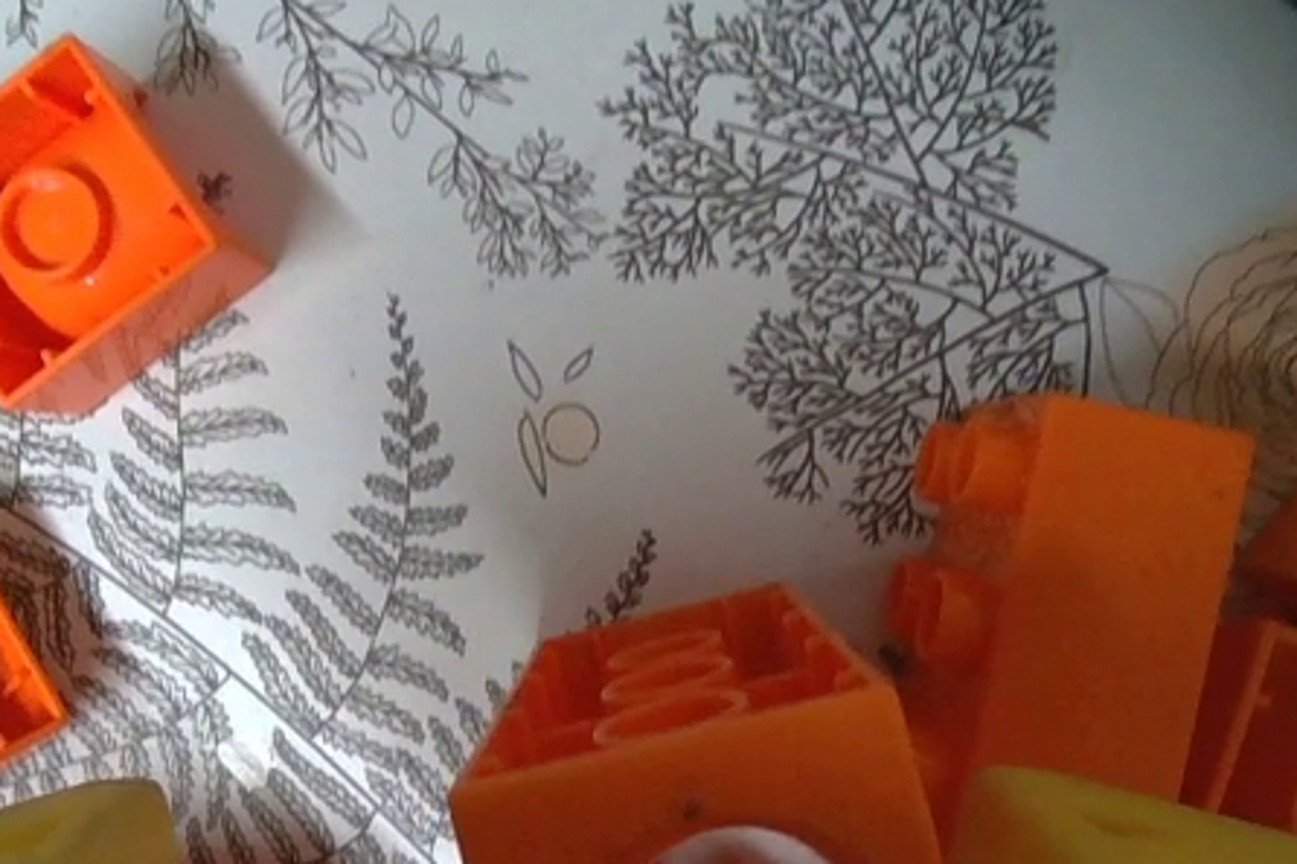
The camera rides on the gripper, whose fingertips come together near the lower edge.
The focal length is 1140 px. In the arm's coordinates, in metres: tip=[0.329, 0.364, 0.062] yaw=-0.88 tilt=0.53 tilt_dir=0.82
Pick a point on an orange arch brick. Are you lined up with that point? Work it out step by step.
Orange arch brick: pixel (687, 760)
Where the gripper would land: (566, 827)
Gap right in the picture ≈ 0.009 m
Gap up in the picture ≈ 0.009 m
Picture right, in the arm's axes = (cos(yaw), sin(yaw)) = (cos(-0.88), sin(-0.88)) = (0.637, -0.771)
Picture up, in the arm's axes = (-sin(yaw), cos(yaw)) = (0.771, 0.637)
Move = gap right × picture right + gap up × picture up = 0.009 × (0.637, -0.771) + 0.009 × (0.771, 0.637) = (0.013, -0.001) m
New position = tip + move = (0.329, 0.364) + (0.013, -0.001) = (0.342, 0.363) m
Length of the move = √(0.013² + (-0.001)²) = 0.013 m
Lined up (within 0.02 m)? 0.013 < 0.02, so yes
